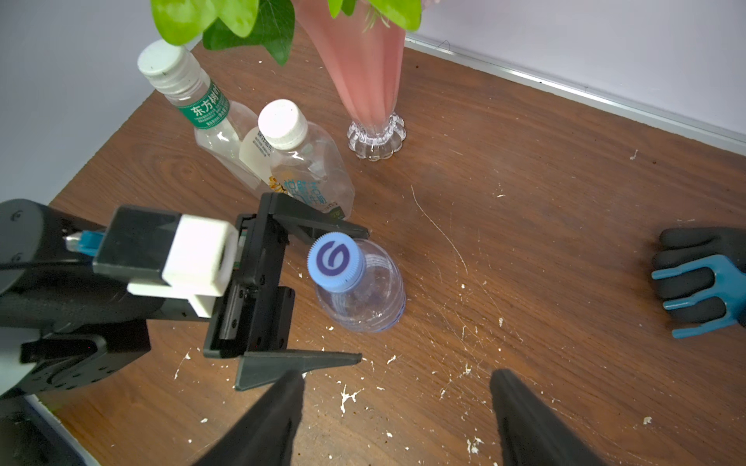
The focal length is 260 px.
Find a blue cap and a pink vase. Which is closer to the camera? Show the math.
Blue cap: pixel (335, 256), depth ~ 16.4 cm
Pink vase: pixel (361, 51), depth ~ 23.9 cm
Depths: 16.4 < 23.9
Closer to the camera: blue cap
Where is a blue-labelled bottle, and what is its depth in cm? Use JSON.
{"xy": [353, 270], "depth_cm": 16.3}
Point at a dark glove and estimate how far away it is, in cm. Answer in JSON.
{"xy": [690, 245], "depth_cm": 32.8}
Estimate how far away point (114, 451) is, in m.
0.303
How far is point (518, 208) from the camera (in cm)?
37.8
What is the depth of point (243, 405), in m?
0.311
